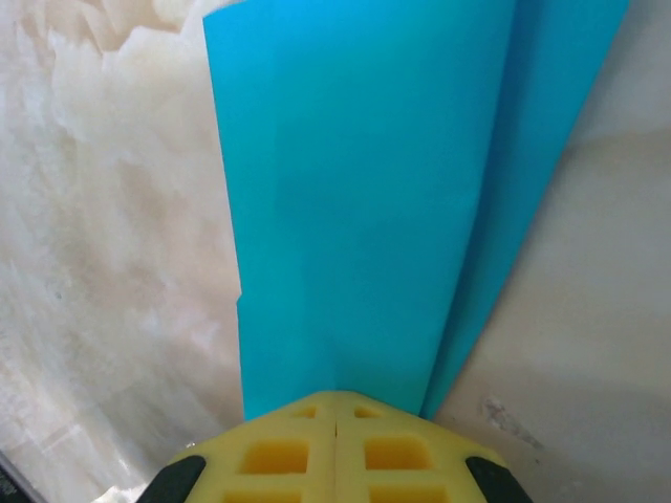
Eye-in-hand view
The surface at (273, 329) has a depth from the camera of 97 mm.
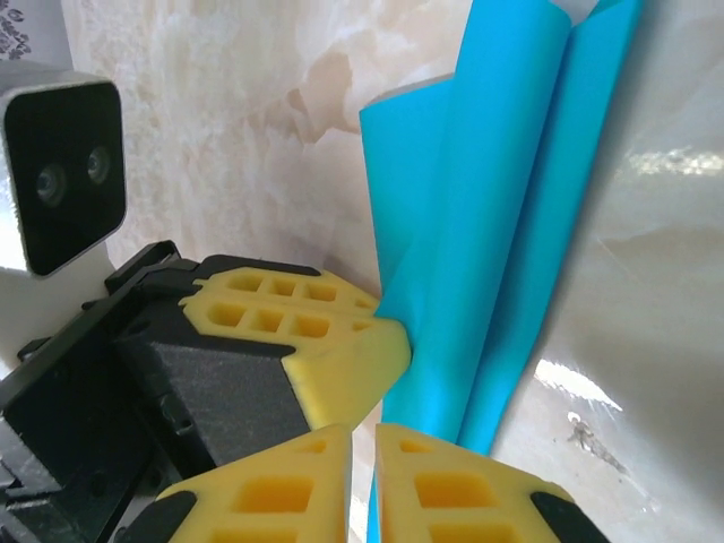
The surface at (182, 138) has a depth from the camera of 263 mm.
